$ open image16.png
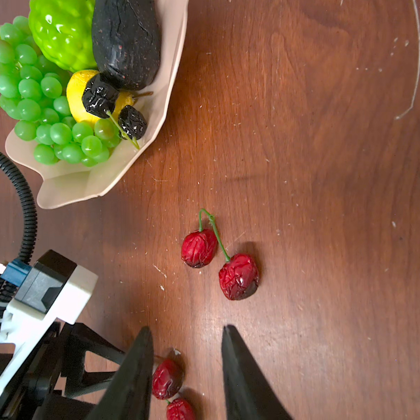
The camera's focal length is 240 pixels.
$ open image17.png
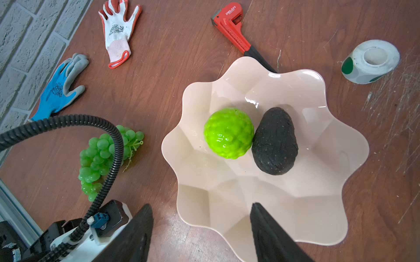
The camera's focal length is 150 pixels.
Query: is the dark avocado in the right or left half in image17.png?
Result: Right.
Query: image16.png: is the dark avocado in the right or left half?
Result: Left.
